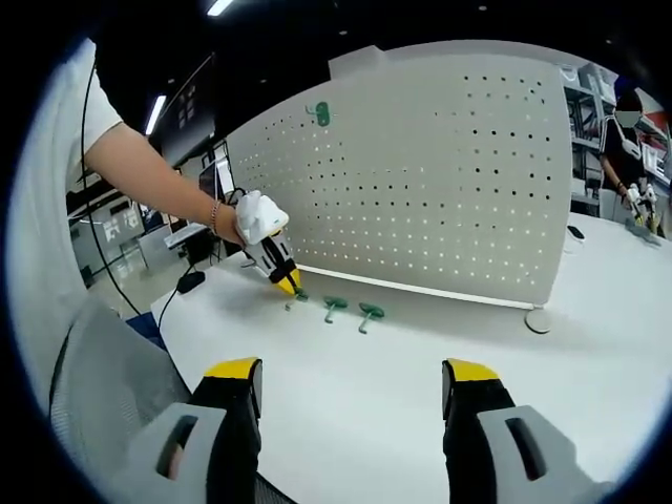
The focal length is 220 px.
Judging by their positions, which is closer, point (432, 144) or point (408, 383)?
point (408, 383)

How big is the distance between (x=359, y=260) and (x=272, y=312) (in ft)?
0.612

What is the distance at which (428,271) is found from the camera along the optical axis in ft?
1.129

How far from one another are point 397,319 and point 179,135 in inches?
42.26

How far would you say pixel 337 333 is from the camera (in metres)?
0.310

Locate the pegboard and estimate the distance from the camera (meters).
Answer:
[442, 179], 0.270 meters

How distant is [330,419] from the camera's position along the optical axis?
0.612ft

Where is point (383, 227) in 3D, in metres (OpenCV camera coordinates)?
(0.057, -0.050, 0.355)

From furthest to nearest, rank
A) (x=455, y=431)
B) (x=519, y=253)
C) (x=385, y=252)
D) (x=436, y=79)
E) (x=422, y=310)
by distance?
(x=385, y=252), (x=422, y=310), (x=519, y=253), (x=436, y=79), (x=455, y=431)

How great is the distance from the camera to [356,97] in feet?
0.898

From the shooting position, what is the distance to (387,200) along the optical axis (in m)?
0.330

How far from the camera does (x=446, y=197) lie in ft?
0.915

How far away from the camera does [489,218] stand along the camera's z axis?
0.255m

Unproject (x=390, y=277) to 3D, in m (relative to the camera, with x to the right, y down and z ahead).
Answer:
(0.075, 0.035, 0.393)

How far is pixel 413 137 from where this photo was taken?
264 millimetres

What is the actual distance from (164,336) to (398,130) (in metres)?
0.570

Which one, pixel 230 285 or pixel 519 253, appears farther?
pixel 230 285

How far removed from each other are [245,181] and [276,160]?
14.7cm

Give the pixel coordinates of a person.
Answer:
[628, 147]
